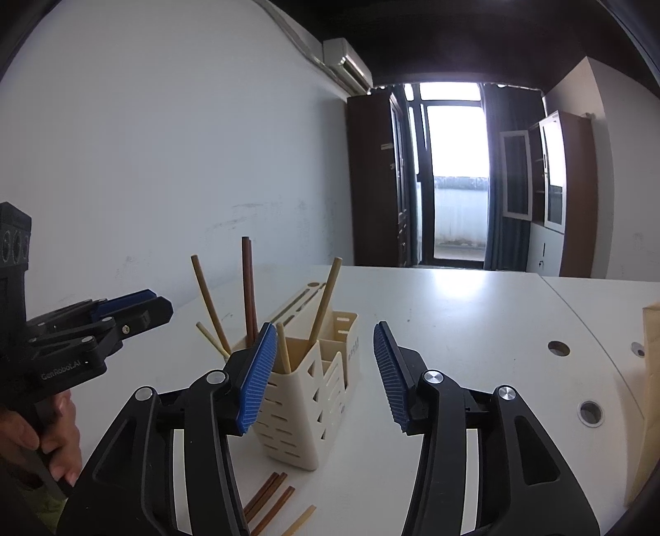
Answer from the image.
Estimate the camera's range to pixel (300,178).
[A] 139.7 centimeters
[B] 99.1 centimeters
A

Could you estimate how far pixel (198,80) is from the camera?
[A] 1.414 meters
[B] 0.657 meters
B

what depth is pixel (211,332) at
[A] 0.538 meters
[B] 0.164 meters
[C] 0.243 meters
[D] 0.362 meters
A

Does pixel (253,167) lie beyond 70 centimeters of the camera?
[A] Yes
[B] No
A

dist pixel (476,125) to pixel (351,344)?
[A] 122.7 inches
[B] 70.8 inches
A

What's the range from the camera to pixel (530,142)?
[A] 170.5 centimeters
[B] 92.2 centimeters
A

